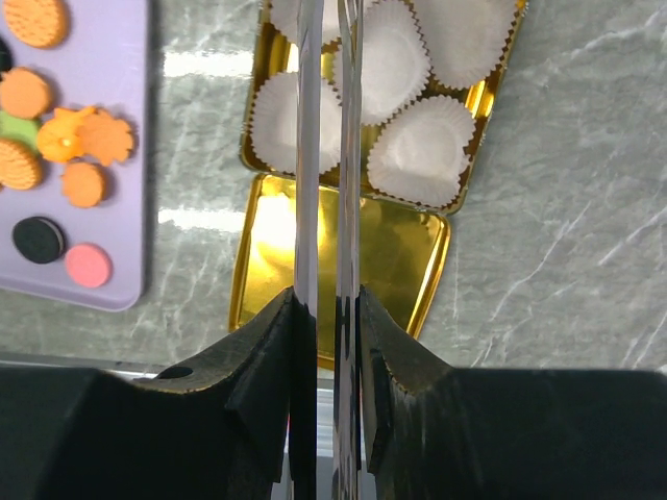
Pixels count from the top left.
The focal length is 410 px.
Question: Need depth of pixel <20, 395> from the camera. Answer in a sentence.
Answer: The depth of pixel <20, 395> is 1.3 inches.

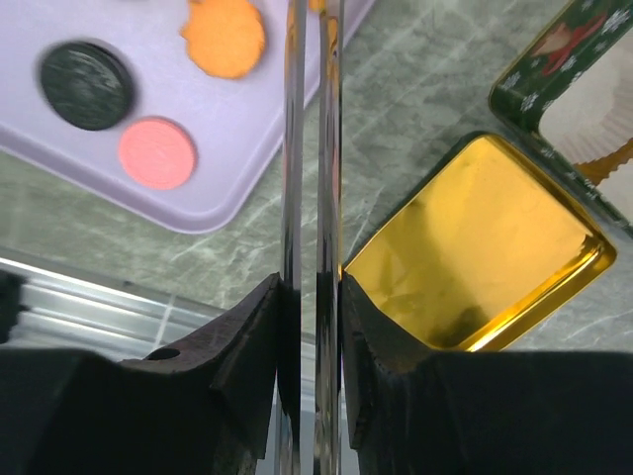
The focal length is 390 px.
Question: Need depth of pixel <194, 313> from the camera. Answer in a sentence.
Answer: The depth of pixel <194, 313> is 12.5 inches.

